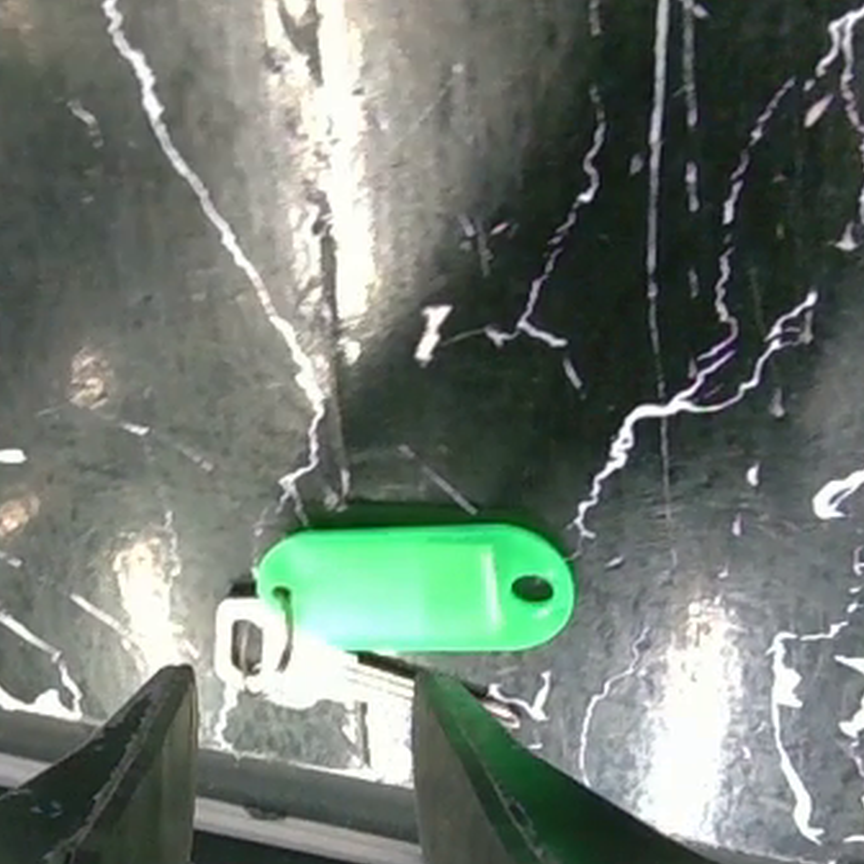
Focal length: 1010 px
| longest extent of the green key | 4.9 cm |
